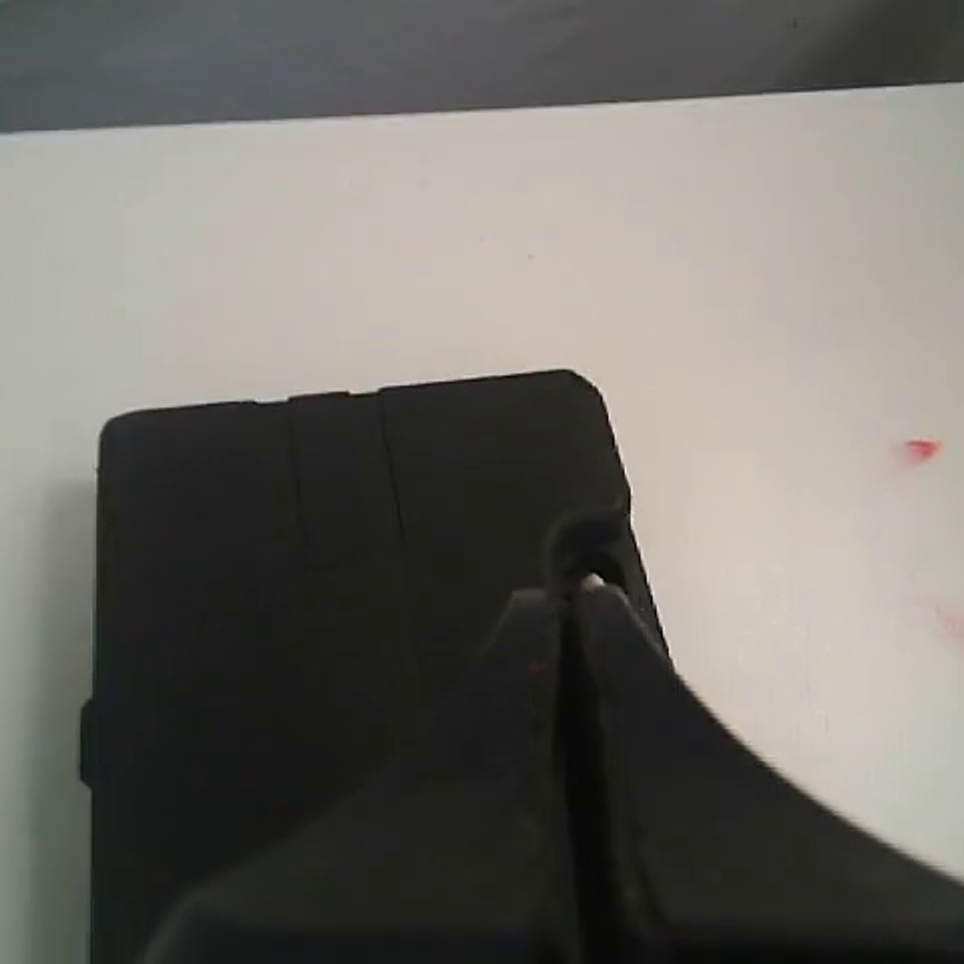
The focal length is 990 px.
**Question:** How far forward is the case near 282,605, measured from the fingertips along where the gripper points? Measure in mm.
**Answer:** 221 millimetres from the fingertips.

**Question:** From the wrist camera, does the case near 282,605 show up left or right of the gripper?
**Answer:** I'd say left.

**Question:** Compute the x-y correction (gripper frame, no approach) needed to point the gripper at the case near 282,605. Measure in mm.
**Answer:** It's 103 millimetres to the left and 115 millimetres down.

